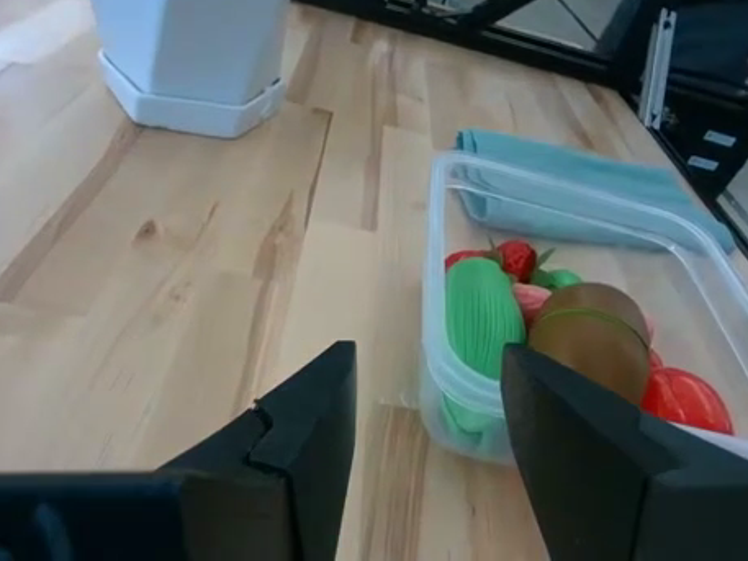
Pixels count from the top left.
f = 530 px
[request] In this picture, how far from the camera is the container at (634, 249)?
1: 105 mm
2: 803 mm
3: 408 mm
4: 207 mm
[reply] 3
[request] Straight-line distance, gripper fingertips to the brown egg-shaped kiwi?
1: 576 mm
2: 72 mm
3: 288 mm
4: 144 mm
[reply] 4
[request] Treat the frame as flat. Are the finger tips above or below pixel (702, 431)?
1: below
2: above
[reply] 2
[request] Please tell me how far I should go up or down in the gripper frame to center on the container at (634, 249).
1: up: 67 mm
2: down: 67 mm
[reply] 2
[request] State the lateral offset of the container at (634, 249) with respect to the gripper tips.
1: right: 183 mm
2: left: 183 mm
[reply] 1
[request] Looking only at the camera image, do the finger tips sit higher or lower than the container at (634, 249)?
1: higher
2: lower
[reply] 2
